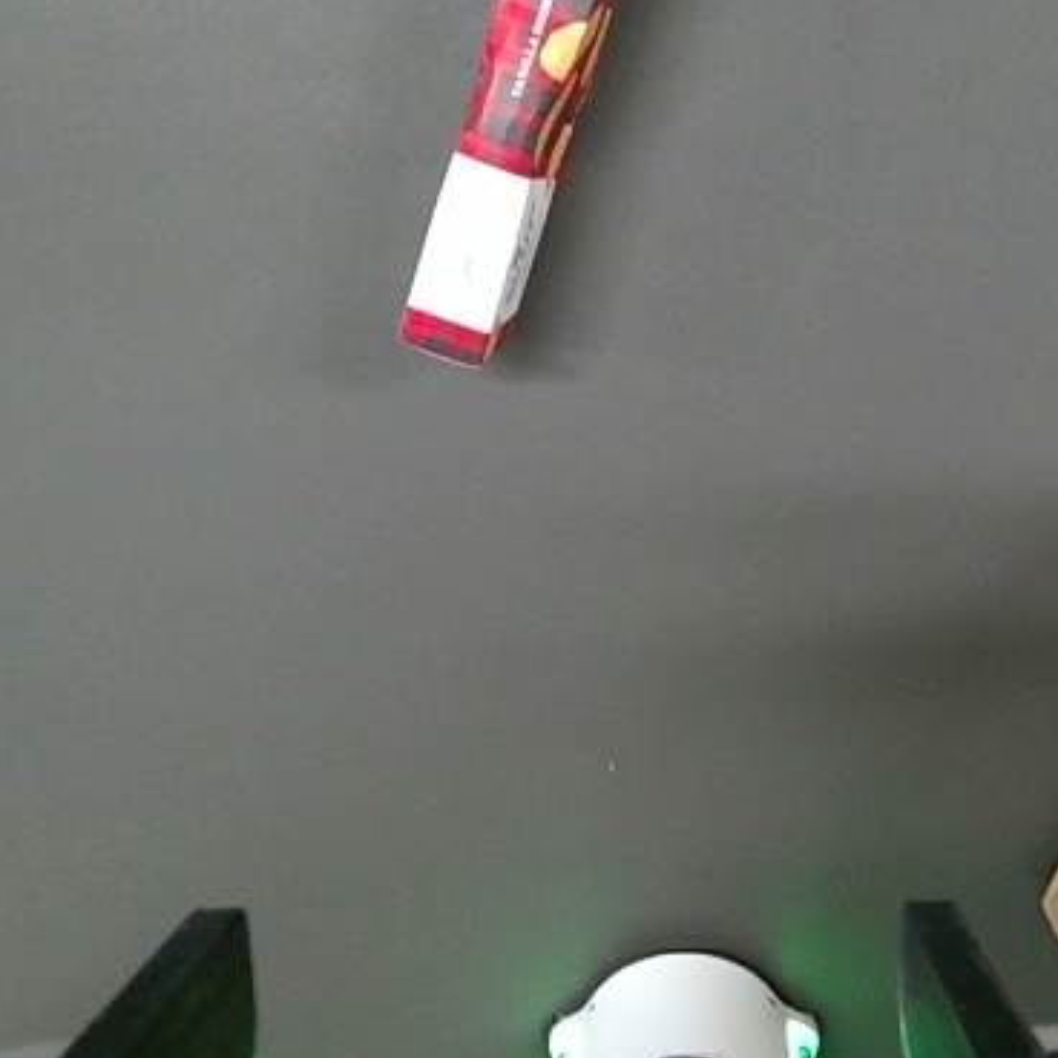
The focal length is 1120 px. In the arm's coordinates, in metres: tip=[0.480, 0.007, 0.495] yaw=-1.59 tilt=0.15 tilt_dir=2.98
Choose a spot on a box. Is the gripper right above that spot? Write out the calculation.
Box: at (521, 116)
Where the gripper would land: (642, 381)
Error right in the image ≈ -0.050 m
Error up in the image ≈ 0.132 m
Image right, in the arm's axes = (cos(yaw), sin(yaw)) = (cos(-1.59), sin(-1.59)) = (-0.019, -1.000)
Image up, in the arm's axes = (-sin(yaw), cos(yaw)) = (1.000, -0.019)
Move = error right × image right + error up × image up = -0.050 × (-0.019, -1.000) + 0.132 × (1.000, -0.019) = (0.133, 0.047) m
New position = tip + move = (0.480, 0.007) + (0.133, 0.047) = (0.613, 0.054) m
Distance to move = √(0.133² + 0.047²) = 0.141 m
Lined up (within 0.02 m)? 0.141 ≥ 0.02, so no
